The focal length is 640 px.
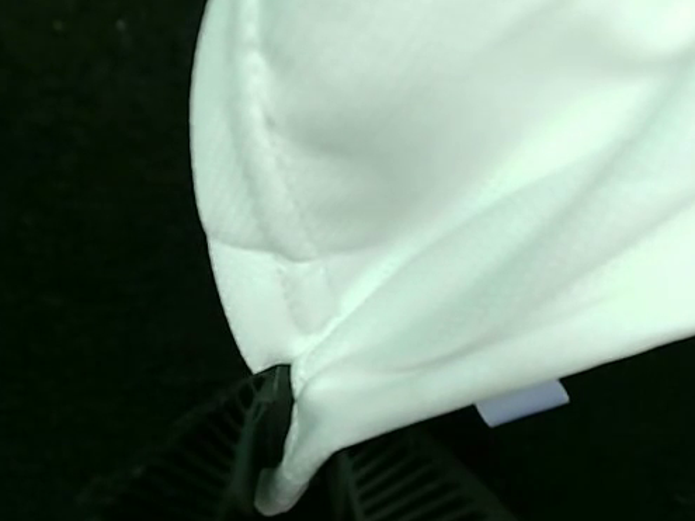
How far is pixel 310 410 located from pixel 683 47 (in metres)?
0.10

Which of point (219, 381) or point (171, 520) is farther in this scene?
point (219, 381)

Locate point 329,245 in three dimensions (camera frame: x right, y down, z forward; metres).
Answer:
(-0.004, -0.003, 0.128)

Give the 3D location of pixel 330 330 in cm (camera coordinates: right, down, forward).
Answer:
(-0.3, 1.5, 13.2)

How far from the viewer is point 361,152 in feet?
0.40

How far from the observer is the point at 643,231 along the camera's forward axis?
0.13 meters

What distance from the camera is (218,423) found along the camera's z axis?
4.20 inches

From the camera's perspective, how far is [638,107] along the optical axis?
125mm

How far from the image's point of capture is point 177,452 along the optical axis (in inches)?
3.90

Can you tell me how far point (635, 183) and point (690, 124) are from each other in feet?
0.05

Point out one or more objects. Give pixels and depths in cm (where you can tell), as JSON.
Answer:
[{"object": "white shirt", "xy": [506, 162], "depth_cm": 12.8}, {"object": "small label", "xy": [523, 402]}]

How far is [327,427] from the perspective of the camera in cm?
11.6

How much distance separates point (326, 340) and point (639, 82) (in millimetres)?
79

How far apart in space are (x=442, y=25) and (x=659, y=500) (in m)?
0.12

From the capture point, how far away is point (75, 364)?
0.443 feet

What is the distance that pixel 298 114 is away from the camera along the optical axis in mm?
118
